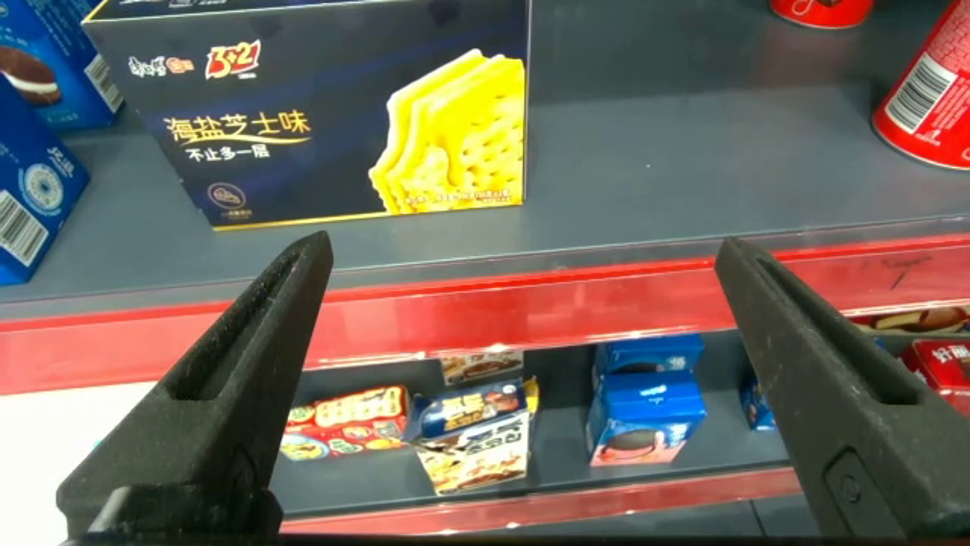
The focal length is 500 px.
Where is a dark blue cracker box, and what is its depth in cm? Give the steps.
Pixel: (349, 112)
Opposite edges: (140, 114), (525, 114)
Apparent size = 525 - 140 = 385 px
Actual size: about 15.7 cm
Depth = focal length * actual size / apparent size = 500 * 15.7 / 385 = 20.4 cm
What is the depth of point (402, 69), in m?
0.19
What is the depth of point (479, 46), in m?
0.19
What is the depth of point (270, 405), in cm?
9.0
